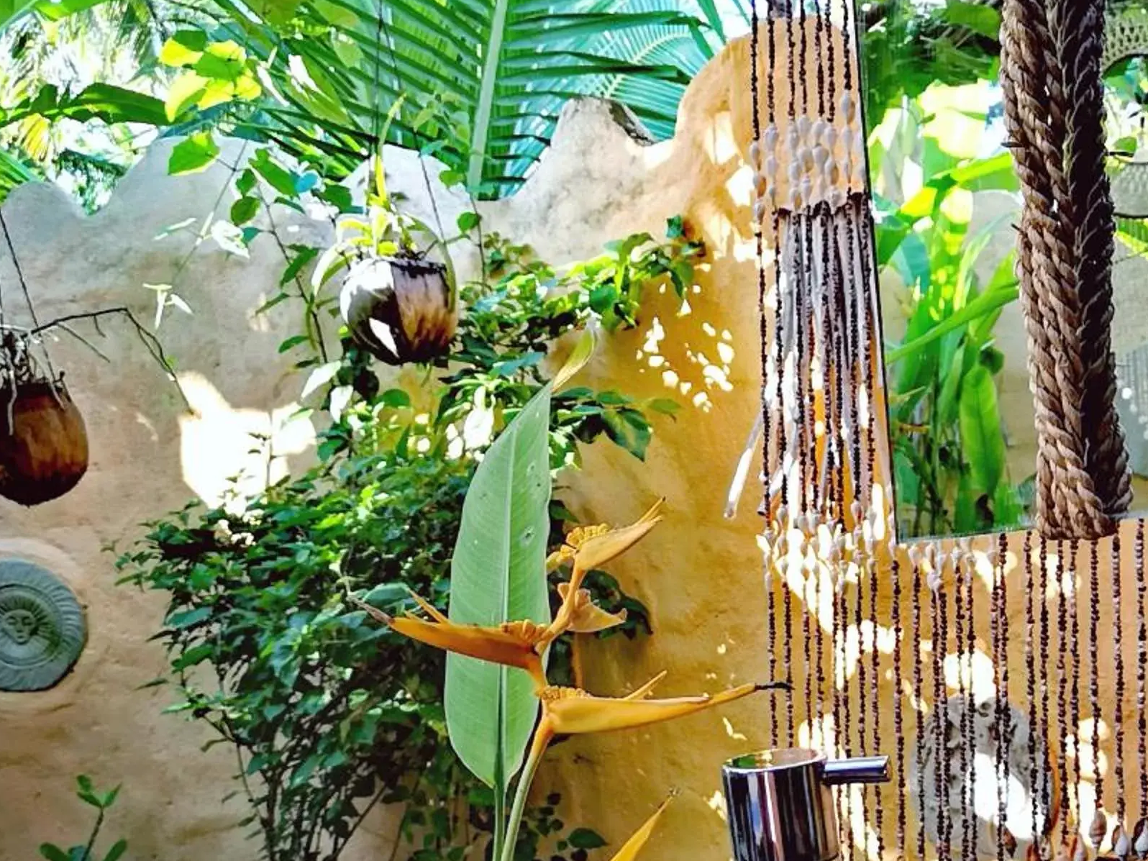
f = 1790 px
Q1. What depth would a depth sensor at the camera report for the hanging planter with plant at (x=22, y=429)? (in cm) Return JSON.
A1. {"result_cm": 161}

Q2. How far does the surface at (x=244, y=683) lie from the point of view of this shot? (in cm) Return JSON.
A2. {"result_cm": 199}

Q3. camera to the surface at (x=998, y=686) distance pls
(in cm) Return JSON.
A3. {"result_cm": 89}

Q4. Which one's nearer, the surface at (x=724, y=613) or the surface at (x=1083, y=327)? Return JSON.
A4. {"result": "surface at (x=1083, y=327)"}

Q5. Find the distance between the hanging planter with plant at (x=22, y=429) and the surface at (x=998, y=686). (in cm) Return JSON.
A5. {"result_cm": 107}

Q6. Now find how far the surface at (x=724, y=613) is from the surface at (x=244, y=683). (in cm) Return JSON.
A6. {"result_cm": 56}

